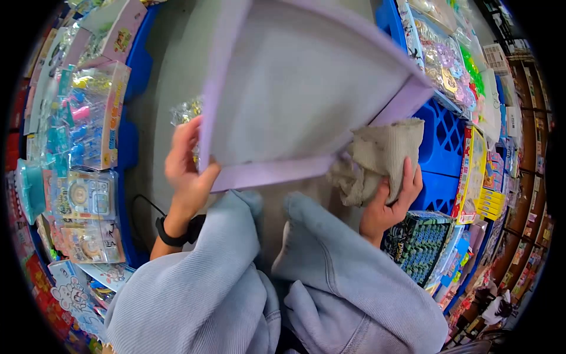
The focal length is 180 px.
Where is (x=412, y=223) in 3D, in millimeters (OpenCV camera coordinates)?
(258, 98, 282)

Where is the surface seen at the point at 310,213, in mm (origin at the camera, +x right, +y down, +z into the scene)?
(45, 64, 287)

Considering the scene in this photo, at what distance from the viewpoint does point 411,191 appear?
0.19 metres

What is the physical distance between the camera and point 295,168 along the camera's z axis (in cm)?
35.5

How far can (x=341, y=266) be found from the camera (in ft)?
0.67

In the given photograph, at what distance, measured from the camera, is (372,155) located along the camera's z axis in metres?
0.22

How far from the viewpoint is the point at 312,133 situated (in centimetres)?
29.3

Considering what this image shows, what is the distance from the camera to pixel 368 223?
0.23 m

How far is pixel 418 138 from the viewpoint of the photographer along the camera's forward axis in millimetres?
178

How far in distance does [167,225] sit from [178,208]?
0.191ft

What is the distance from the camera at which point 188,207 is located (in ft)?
0.71

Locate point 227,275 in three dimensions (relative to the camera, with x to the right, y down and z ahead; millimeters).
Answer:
(-42, 77, 118)

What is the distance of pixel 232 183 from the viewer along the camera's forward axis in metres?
0.29
